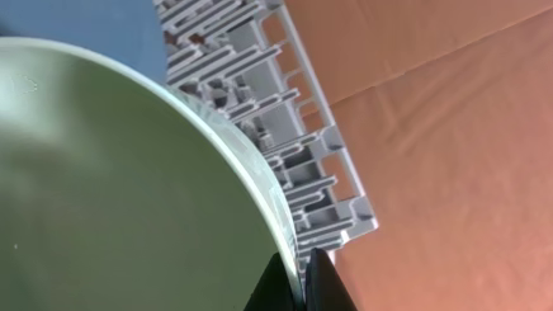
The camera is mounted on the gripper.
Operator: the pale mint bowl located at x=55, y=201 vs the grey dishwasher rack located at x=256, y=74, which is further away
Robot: the grey dishwasher rack
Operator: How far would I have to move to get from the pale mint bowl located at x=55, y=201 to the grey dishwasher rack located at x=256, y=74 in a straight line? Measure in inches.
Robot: 15.4 inches
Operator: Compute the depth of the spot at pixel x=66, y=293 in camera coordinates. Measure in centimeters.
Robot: 14.7 centimeters
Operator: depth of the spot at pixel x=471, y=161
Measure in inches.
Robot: 21.4 inches
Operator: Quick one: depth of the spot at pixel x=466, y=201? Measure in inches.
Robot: 21.9 inches
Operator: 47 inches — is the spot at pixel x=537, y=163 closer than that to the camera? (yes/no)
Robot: yes
